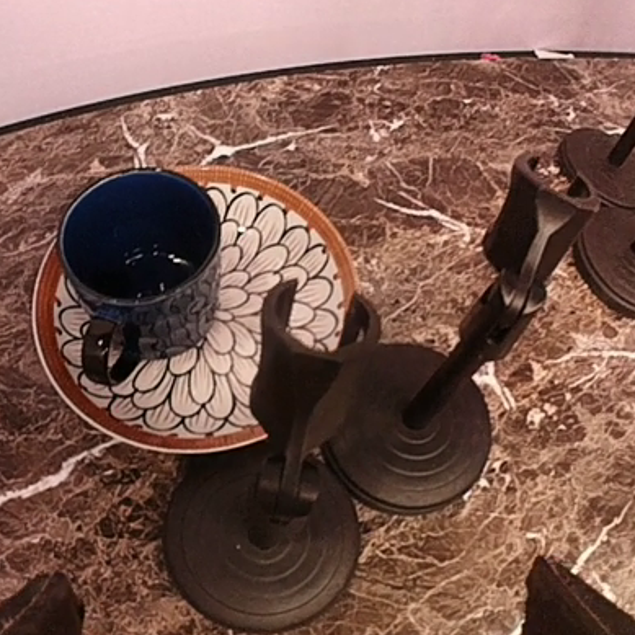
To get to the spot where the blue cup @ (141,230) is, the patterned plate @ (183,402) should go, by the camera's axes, 0.03 m to the left, 0.10 m up and 0.01 m forward.
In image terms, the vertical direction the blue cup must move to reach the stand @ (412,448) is down.
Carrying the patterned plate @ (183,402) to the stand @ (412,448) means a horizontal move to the right in the frame.
